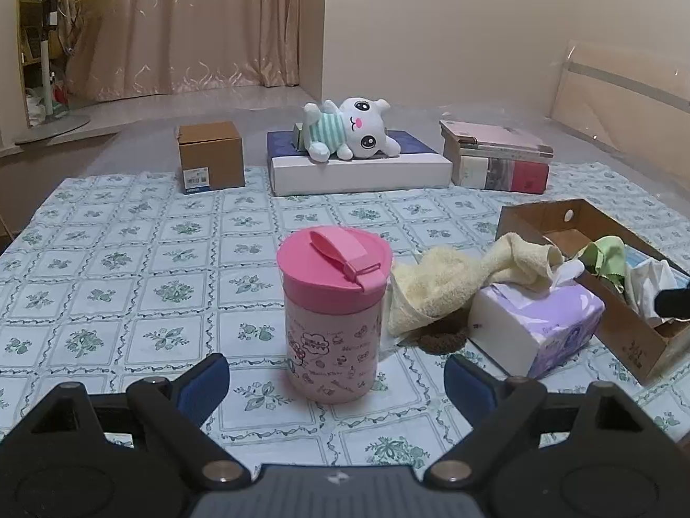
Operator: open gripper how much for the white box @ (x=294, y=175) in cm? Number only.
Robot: 6.0
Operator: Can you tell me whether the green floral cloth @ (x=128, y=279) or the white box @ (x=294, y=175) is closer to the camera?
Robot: green floral cloth
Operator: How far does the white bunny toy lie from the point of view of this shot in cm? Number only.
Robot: 68.5
